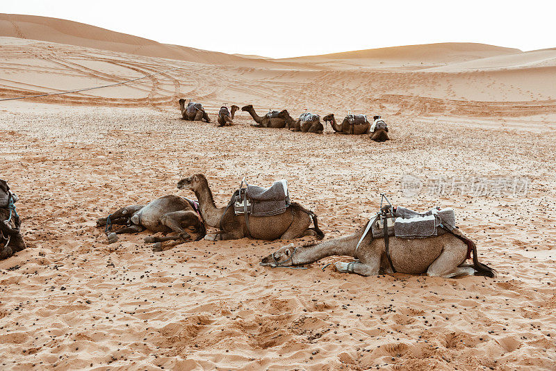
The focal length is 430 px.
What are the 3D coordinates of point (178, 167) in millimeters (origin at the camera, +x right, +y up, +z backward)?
(-2976, 533, -13023)

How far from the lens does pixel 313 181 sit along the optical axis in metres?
12.1

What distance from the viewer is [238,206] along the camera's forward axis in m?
7.57

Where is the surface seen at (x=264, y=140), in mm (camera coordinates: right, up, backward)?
(-577, 1909, -18453)

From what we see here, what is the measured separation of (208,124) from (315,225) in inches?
605

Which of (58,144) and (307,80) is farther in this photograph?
(307,80)

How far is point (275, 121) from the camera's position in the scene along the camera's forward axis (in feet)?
72.3

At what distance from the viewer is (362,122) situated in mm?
20438

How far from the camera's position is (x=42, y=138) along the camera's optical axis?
50.8ft

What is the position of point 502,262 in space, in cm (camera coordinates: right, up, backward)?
(357, -123, -690)

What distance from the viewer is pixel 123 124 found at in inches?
765

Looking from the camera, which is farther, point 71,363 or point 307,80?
point 307,80

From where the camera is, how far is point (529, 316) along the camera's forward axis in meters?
5.33

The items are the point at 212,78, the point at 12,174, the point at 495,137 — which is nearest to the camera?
the point at 12,174

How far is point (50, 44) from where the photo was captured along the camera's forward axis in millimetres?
39969

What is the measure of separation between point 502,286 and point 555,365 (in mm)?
1825

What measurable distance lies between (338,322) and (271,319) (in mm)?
822

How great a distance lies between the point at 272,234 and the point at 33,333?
3967 millimetres

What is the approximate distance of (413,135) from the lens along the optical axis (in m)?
20.8

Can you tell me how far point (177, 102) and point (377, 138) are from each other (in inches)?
593

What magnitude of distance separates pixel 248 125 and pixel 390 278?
17.4m

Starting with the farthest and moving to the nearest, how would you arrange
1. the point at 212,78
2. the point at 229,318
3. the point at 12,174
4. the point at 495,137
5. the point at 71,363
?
the point at 212,78
the point at 495,137
the point at 12,174
the point at 229,318
the point at 71,363

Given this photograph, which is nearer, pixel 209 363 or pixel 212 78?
pixel 209 363
